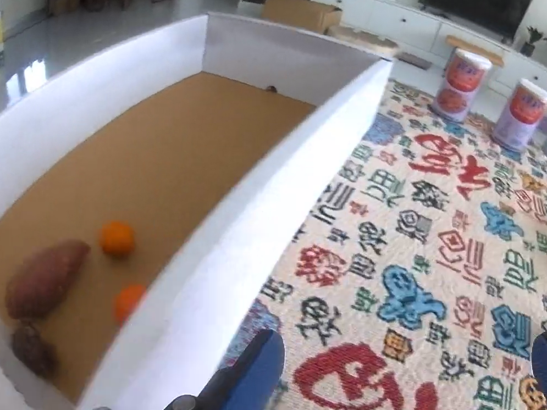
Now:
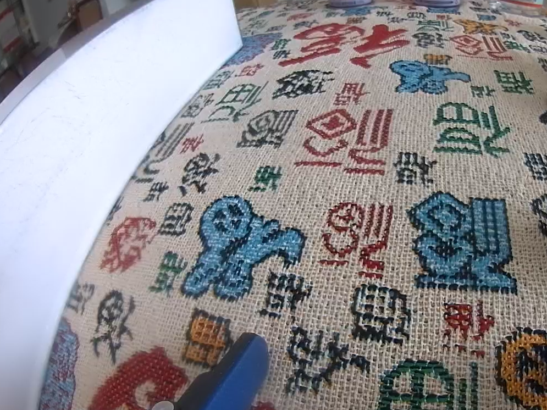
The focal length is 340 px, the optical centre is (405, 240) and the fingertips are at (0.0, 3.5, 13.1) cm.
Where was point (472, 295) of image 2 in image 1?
[513, 356]
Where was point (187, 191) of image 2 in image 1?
[367, 249]
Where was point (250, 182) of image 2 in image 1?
[411, 262]
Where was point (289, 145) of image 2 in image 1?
[430, 246]
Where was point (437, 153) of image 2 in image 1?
[504, 282]
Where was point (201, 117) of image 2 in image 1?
[359, 187]
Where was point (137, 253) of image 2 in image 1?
[333, 277]
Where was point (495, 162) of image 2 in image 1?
[529, 296]
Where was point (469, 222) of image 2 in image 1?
[515, 324]
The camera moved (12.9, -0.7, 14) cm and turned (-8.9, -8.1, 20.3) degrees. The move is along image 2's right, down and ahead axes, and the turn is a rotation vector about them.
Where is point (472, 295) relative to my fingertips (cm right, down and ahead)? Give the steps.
Same point in image 1: (513, 356)
Lens distortion: too large to triangulate
Depth by eye: about 12.6 cm
Right of the camera = (x - centre x) * depth / focal length = (472 - 405) * 12.6 / 340 = 2.5 cm
Down from the camera = (y - centre y) * depth / focal length = (295 - 240) * 12.6 / 340 = 2.0 cm
From the fingertips = (right, down, depth) - fingertips = (2.5, 2.0, 12.6) - (0.0, 3.5, 13.1) = (2.5, -1.5, -0.5) cm
Would the fingertips close on that exact spot? maybe
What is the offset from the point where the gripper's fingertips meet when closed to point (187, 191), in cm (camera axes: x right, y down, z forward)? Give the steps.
Same point in image 1: (367, 249)
Lens distortion: too large to triangulate
Depth by eye: about 16.4 cm
Right of the camera: about -12.4 cm
Down from the camera: about -2.8 cm
From the fingertips = (right, down, depth) - fingertips = (-12.4, -2.8, 16.4) - (0.0, 3.5, 13.1) = (-12.4, -6.3, 3.3) cm
Would the fingertips close on that exact spot? no
